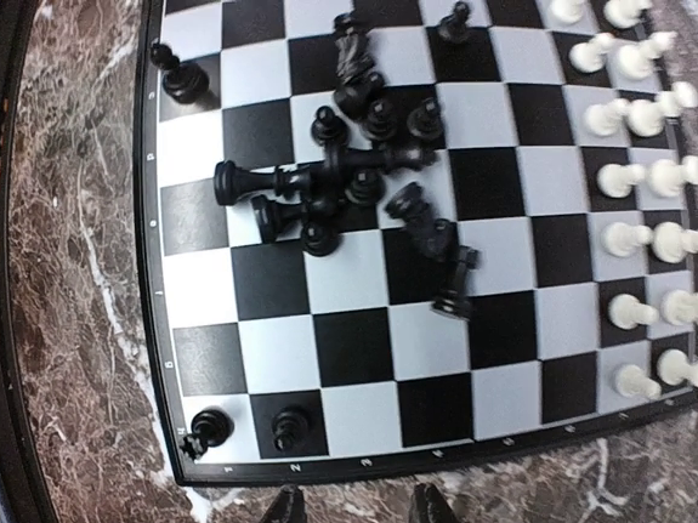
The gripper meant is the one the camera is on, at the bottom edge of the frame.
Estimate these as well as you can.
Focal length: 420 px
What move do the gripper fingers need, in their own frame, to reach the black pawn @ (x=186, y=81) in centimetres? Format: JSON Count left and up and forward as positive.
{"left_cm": 7.6, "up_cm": 10.3, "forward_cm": 11.9}
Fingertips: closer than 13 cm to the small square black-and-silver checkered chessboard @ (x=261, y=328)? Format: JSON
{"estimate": true}
